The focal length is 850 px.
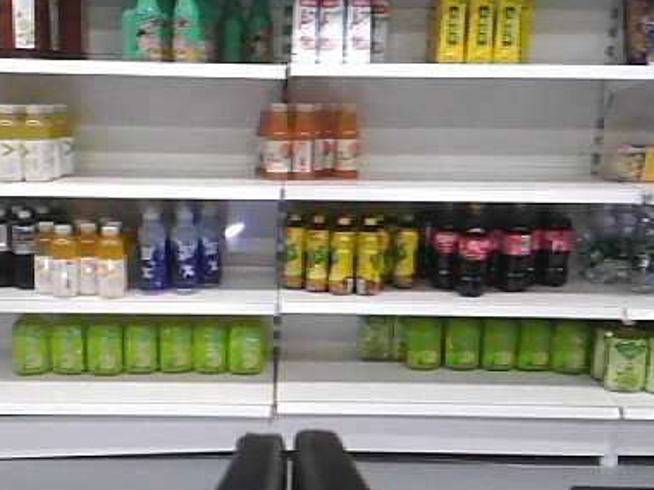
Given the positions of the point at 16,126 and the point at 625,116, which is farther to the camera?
the point at 625,116

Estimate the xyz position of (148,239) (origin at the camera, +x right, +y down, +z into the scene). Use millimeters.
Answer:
(-455, -13, 2154)

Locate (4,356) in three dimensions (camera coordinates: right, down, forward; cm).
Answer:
(-92.8, 32.2, 240.6)

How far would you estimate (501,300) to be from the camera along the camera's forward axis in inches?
88.52

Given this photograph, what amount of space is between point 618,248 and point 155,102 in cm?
133.9

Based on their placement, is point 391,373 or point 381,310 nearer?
point 381,310

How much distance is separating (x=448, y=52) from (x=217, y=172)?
70.7 cm

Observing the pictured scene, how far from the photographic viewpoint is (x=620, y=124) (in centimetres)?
241.9

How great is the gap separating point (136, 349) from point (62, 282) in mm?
287

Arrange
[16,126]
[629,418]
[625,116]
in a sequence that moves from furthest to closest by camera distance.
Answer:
[625,116] → [629,418] → [16,126]

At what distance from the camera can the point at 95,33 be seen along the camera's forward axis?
2.28 m

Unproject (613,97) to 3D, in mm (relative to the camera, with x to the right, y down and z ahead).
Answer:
(775, -401, 2395)

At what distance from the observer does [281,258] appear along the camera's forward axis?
2.41m

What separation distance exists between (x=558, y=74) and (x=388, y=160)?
517mm

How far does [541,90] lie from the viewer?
2378 mm

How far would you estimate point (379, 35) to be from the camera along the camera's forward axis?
217.9 cm

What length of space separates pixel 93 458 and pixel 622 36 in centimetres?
178.0

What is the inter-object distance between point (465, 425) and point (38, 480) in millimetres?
1074

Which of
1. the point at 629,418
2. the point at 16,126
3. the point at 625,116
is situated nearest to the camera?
the point at 16,126

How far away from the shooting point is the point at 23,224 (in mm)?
2173

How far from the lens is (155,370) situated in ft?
7.57

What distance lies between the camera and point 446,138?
2.40 m

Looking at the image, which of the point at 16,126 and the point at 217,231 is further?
the point at 217,231
